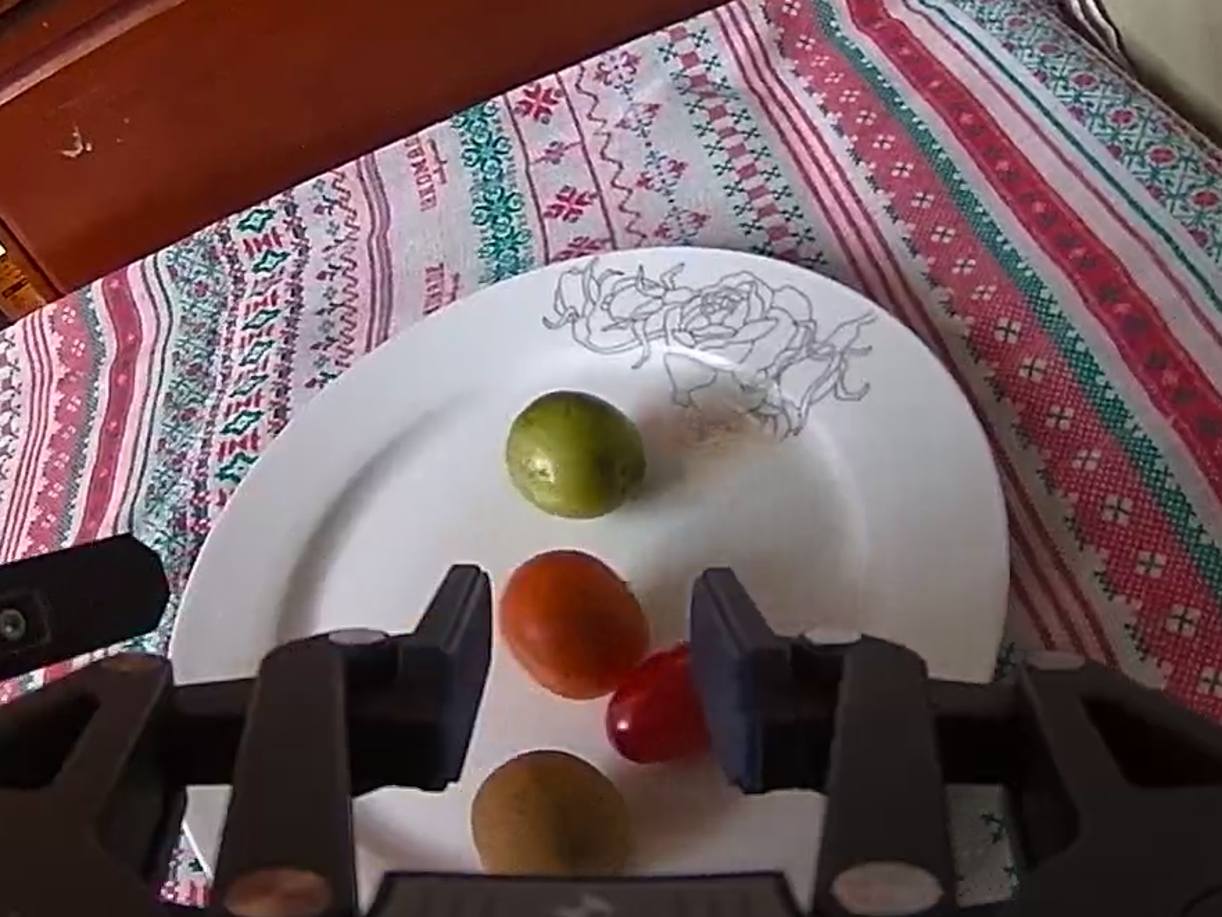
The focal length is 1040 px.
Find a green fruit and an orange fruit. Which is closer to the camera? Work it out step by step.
Green fruit: at (576, 454), depth ≈ 23.8 cm
Orange fruit: at (576, 620), depth ≈ 20.2 cm
Compare the depths: 20.2 < 23.8
Answer: orange fruit
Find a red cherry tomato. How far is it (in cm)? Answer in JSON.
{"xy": [659, 702], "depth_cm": 18.9}
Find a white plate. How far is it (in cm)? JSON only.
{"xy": [888, 511], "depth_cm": 21.2}
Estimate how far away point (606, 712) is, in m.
0.209
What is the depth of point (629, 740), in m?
0.188
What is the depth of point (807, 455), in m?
0.236
